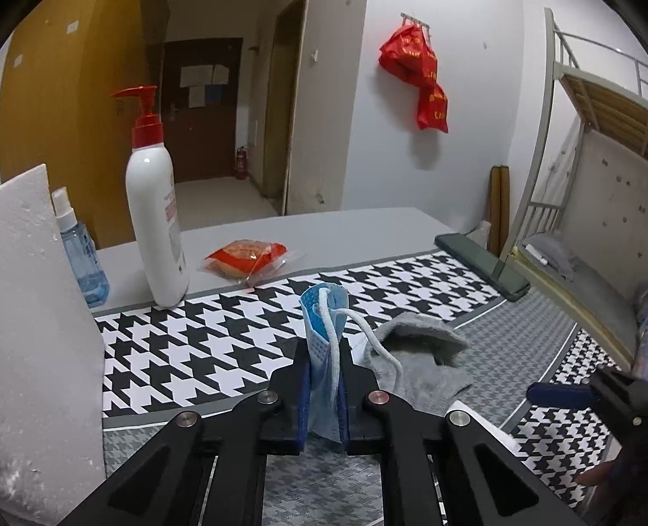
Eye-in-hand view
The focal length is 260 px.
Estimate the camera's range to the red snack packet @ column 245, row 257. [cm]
26.7 cm
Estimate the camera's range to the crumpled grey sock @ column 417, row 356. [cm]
16.3 cm
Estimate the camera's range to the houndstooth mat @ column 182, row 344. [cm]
18.8 cm
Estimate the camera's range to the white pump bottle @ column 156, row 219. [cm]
17.7 cm
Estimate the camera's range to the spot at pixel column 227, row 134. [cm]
312.9 cm
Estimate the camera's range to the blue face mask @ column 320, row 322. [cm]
10.6 cm
